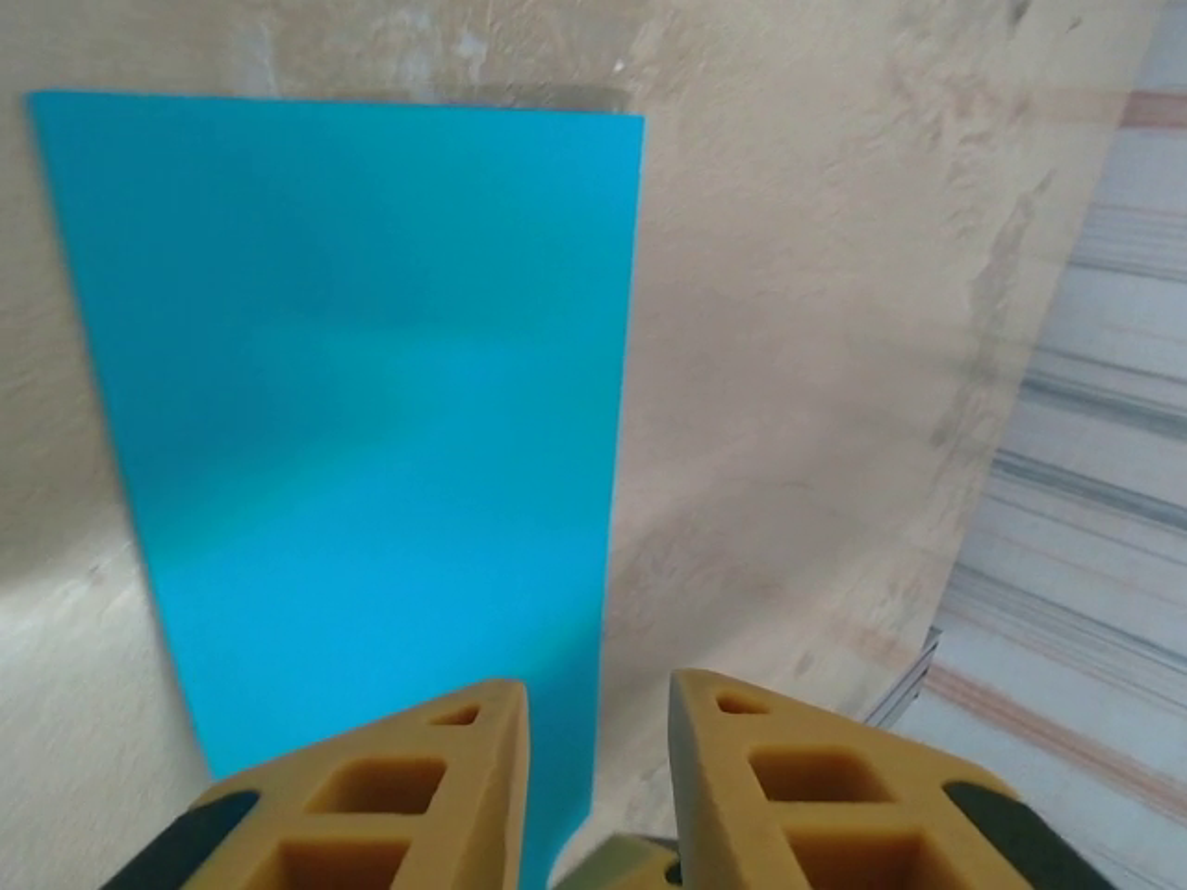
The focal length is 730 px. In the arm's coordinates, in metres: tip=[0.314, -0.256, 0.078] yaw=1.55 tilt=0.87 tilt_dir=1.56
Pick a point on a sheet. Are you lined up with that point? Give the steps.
Sheet: at (373, 408)
Where the gripper would land if it went straight down: (351, 548)
Gap right in the picture ≈ 0.007 m
Gap up in the picture ≈ 0.024 m
Picture right, in the arm's axes = (cos(yaw), sin(yaw)) = (cos(1.55), sin(1.55)) = (0.021, 1.000)
Picture up, in the arm's axes = (-sin(yaw), cos(yaw)) = (-1.000, 0.021)
Move = gap right * picture right + gap up * picture up = 0.007 * (0.021, 1.000) + 0.024 * (-1.000, 0.021) = (-0.024, 0.008) m
Target = tip + move = (0.314, -0.256) + (-0.024, 0.008) = (0.290, -0.248) m
Distance to move = sqrt((-0.024)^2 + 0.008^2) = 0.025 m
Lined up (within 0.02 m)? 0.025 >= 0.02, so no
